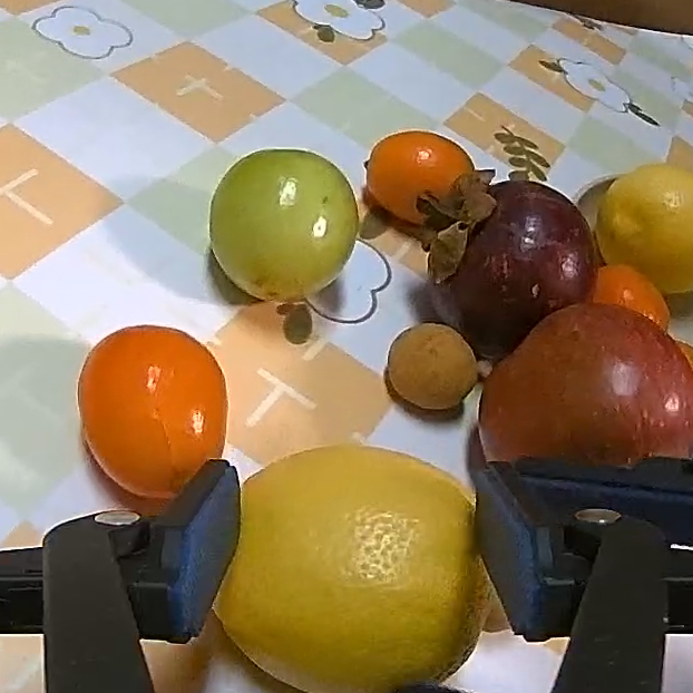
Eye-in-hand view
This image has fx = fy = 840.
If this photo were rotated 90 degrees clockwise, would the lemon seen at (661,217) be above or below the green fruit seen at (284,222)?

below

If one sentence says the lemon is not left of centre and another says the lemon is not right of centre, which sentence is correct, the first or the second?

the first

